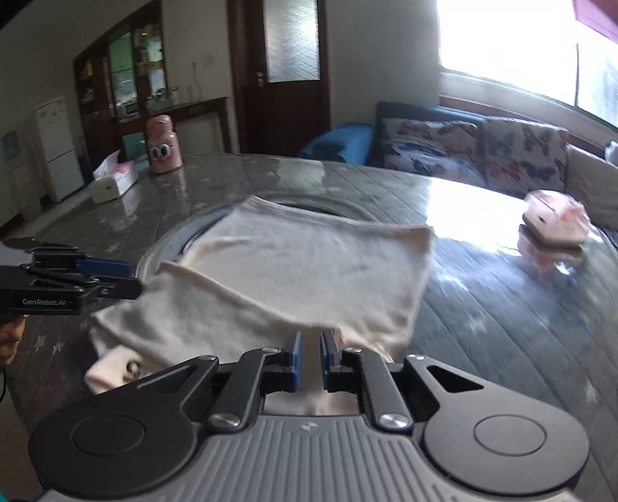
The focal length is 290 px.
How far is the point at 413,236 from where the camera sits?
33.2 centimetres

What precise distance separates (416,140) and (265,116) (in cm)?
140.5

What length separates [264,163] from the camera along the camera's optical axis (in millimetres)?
628

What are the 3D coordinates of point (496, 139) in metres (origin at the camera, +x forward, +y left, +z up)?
(1.332, -1.121, 0.769)

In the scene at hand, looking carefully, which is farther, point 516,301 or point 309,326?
point 516,301

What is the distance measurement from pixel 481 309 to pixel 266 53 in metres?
2.66

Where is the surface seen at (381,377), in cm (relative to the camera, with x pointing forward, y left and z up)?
(7.6, -2.0, -3.1)

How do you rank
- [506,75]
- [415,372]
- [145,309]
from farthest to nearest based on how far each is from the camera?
1. [506,75]
2. [145,309]
3. [415,372]

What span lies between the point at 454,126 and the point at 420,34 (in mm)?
719

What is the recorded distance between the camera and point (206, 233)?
371 millimetres

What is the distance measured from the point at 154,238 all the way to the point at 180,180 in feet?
0.87

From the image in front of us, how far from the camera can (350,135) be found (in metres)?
1.40

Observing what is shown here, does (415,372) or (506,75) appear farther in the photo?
(506,75)

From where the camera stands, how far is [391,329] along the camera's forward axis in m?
0.23

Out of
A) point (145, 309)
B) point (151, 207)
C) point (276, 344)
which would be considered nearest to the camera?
point (276, 344)

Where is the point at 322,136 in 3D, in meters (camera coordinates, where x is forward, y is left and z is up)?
(1.360, -0.065, 0.671)

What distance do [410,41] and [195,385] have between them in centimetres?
214.2

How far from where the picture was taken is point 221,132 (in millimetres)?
2285

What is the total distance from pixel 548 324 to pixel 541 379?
0.08m

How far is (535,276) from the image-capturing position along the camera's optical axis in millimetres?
277

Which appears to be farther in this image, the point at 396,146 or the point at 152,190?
the point at 396,146

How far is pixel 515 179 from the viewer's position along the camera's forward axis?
1333mm

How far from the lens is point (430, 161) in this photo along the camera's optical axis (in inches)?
55.94
